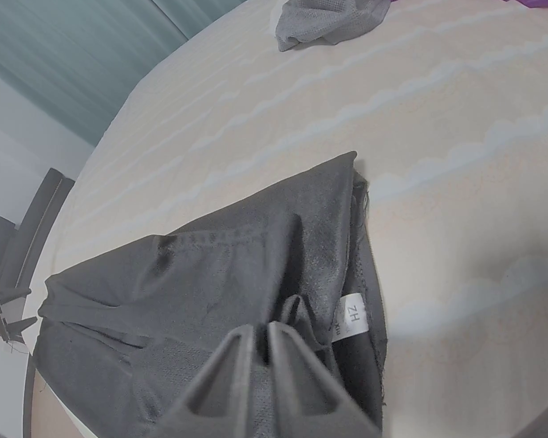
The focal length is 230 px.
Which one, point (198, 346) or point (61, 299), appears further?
point (61, 299)

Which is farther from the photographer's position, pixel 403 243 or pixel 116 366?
pixel 116 366

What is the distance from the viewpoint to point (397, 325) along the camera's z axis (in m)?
0.103

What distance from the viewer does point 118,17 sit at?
0.957m

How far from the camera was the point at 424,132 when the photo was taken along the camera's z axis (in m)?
0.136

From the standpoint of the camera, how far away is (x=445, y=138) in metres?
0.127

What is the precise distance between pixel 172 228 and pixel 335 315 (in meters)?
0.185

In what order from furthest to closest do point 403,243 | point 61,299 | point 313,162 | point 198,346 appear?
1. point 61,299
2. point 313,162
3. point 198,346
4. point 403,243

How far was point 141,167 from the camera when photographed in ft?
1.180

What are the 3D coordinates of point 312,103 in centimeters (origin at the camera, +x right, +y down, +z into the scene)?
(3.8, -11.0, 20.4)

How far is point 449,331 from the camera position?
0.089 m

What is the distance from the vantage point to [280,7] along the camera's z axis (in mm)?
287

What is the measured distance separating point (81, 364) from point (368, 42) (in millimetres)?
510

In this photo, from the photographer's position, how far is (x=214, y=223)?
19.0cm

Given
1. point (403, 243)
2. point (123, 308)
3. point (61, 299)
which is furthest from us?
point (61, 299)

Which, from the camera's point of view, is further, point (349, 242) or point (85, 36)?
point (85, 36)

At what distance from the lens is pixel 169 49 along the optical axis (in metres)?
1.211

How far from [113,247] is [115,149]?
42.3 cm

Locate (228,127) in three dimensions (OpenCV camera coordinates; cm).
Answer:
(-5.3, -10.9, 25.9)

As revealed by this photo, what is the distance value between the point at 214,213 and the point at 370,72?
0.197 meters

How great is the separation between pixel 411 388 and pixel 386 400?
1.4 centimetres

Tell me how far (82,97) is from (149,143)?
2.046m

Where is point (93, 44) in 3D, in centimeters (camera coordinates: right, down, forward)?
(-127.4, -125.1, 108.0)
